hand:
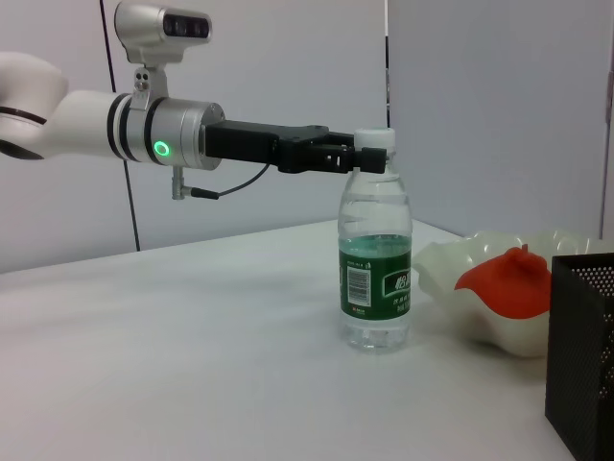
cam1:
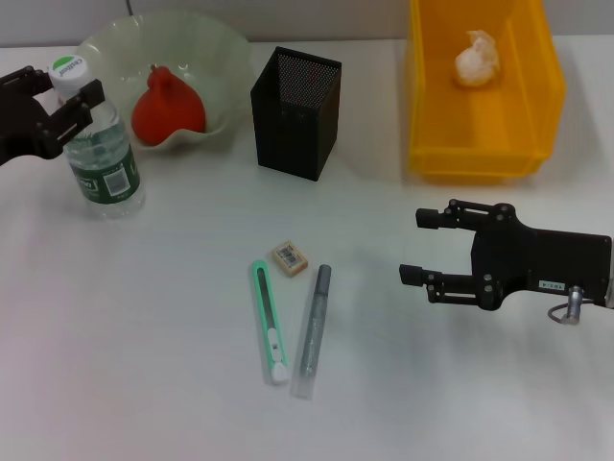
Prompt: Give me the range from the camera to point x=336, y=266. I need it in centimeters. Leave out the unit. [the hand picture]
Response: 70.6

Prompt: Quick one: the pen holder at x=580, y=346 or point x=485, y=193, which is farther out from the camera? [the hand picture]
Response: point x=485, y=193

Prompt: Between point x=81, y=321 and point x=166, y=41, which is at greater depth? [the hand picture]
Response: point x=81, y=321

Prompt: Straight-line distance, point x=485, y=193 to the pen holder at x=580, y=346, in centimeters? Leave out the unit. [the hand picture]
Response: 44.0

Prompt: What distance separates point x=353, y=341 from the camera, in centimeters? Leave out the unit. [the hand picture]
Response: 48.9

